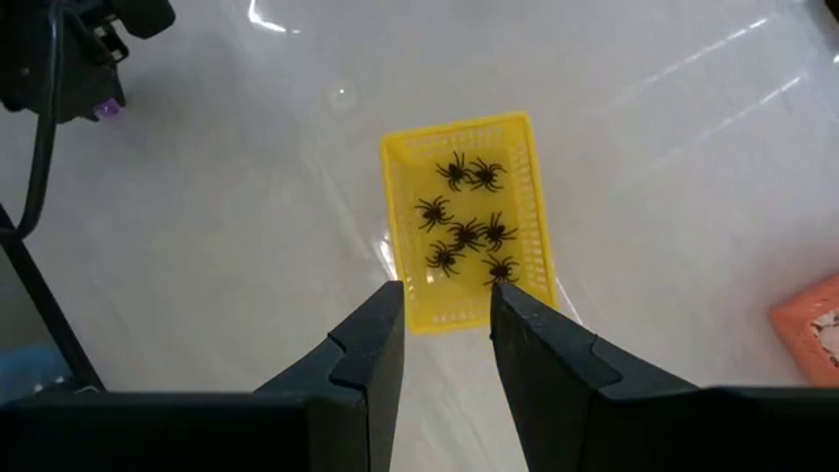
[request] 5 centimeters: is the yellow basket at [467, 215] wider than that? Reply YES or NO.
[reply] YES.
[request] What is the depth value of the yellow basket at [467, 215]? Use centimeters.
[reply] 36.7
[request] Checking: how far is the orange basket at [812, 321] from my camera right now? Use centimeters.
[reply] 32.8
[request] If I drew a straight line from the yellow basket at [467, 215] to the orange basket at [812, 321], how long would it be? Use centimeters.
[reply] 27.9
